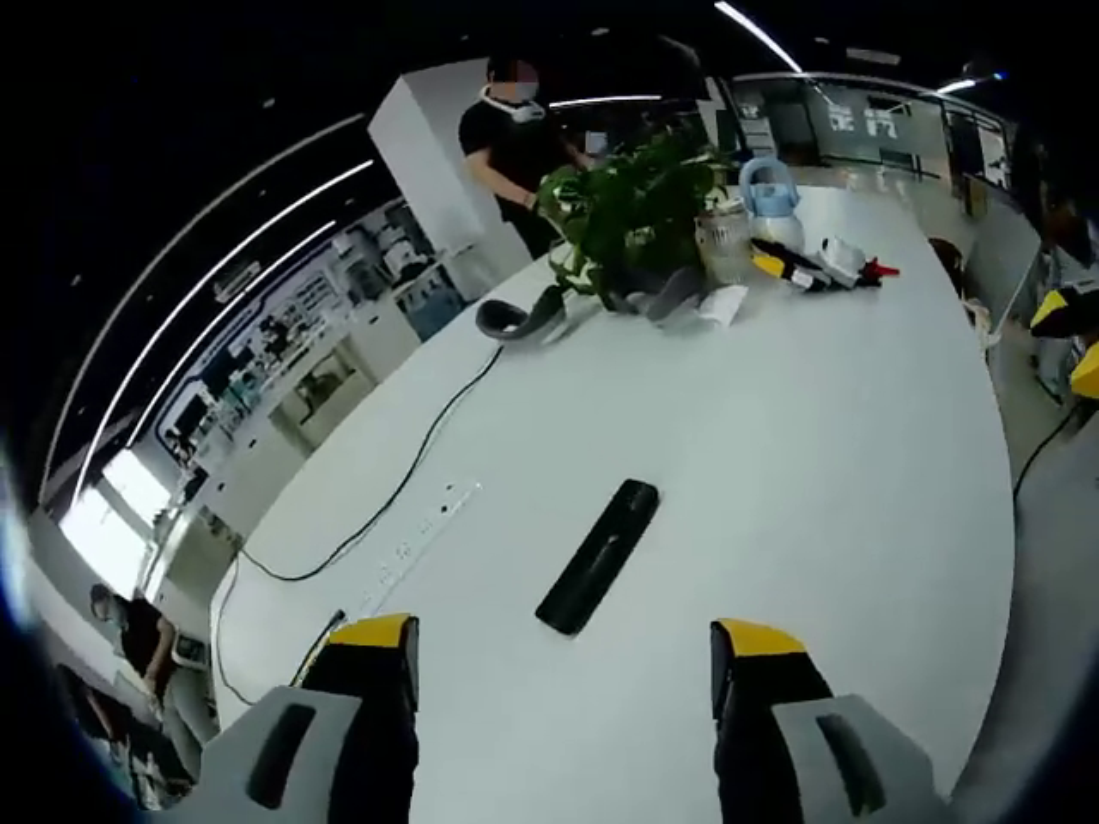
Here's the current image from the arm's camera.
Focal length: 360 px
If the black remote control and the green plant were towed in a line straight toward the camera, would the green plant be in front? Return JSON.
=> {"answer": "no"}
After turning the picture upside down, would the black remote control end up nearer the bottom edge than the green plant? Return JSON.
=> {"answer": "no"}
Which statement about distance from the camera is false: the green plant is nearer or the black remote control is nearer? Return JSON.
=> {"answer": "the green plant is nearer"}
